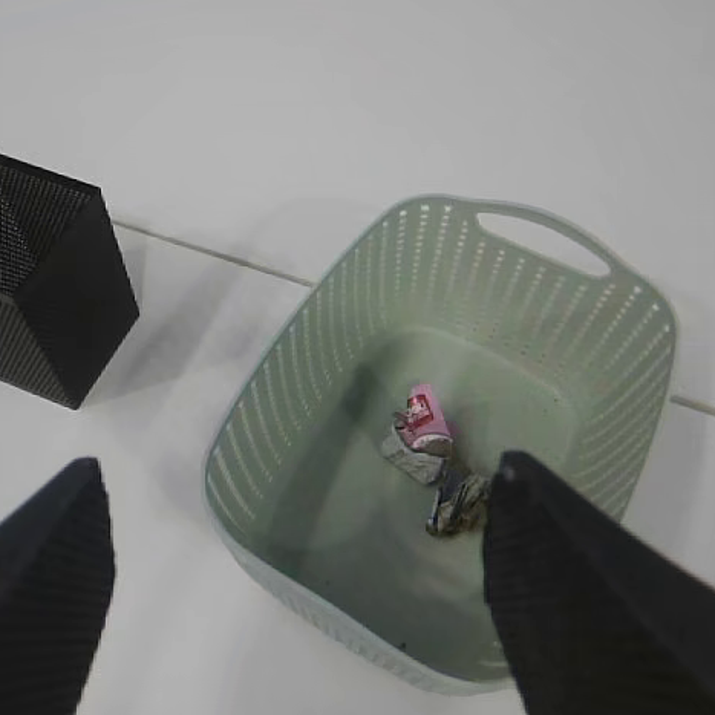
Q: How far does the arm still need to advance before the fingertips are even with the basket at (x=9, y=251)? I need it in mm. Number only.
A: 311
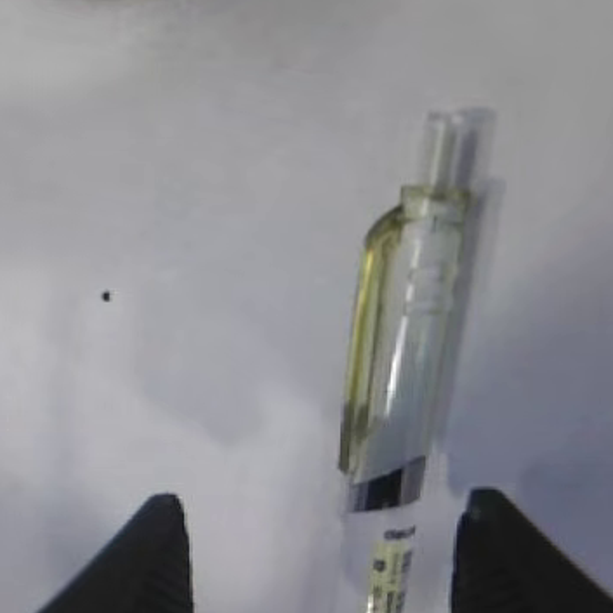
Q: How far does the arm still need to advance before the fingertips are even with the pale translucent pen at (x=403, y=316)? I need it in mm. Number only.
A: 24
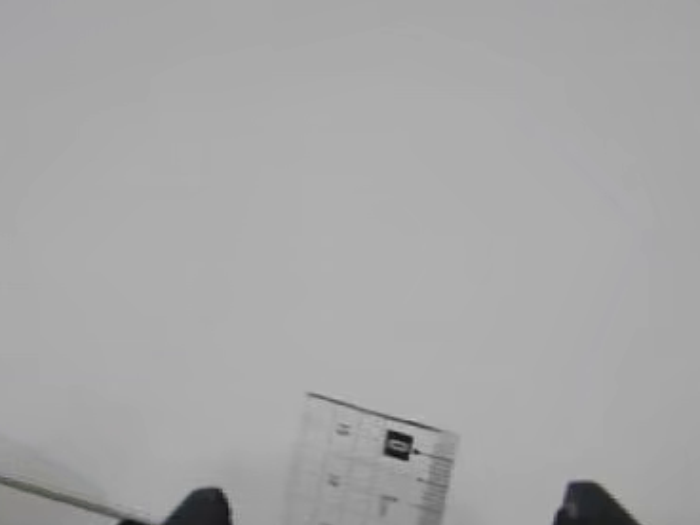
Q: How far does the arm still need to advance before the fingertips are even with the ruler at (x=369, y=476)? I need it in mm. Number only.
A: 37
